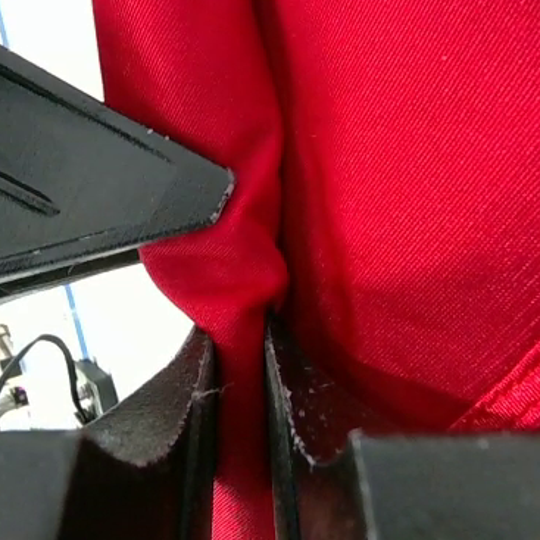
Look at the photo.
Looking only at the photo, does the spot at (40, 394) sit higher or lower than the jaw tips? lower
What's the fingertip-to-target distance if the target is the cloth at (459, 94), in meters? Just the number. 0.083
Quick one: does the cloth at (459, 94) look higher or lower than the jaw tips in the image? higher
